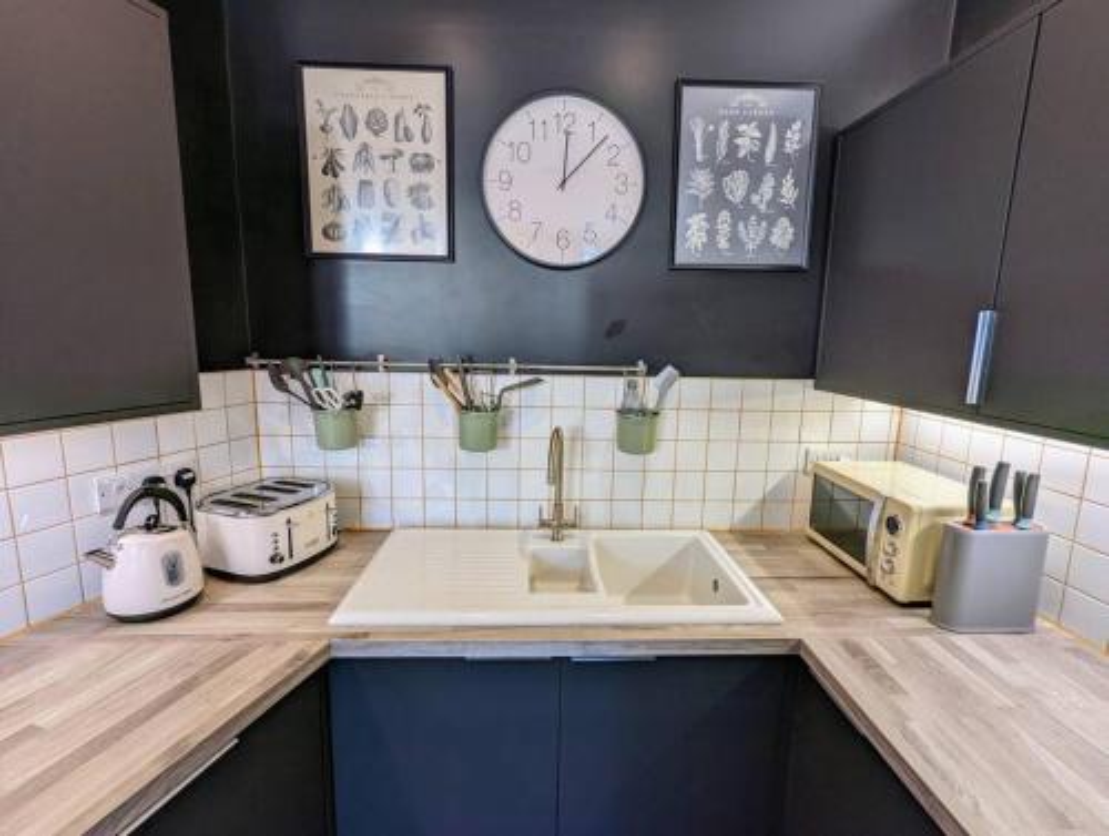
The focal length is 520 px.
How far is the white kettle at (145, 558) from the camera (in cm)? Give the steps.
Edge pixels: (132, 490), (174, 613)
Physical size ≈ 27.2 cm
Size in the image = √((174 - 132)² + (613 - 490)²) = 130 px
Distance from the camera = focal length × physical size / size in the image = 520 × 27.2 / 130 = 108.8 cm
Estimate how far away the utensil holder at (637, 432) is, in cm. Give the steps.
Edge pixels: (637, 409), (637, 455)
Physical size ≈ 13.8 cm
Size in the image = 455 - 409 = 46 px
Distance from the camera = focal length × physical size / size in the image = 520 × 13.8 / 46 = 156.0 cm
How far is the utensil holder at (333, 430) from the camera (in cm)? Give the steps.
Edge pixels: (313, 430), (358, 430)
Physical size ≈ 13.1 cm
Size in the image = 358 - 313 = 45 px
Distance from the camera = focal length × physical size / size in the image = 520 × 13.1 / 45 = 151.4 cm
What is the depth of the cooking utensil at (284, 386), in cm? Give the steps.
Edge pixels: (265, 366), (314, 407)
Physical size ≈ 18.4 cm
Size in the image = √((314 - 265)² + (407 - 366)²) = 64 px
Distance from the camera = focal length × physical size / size in the image = 520 × 18.4 / 64 = 149.5 cm
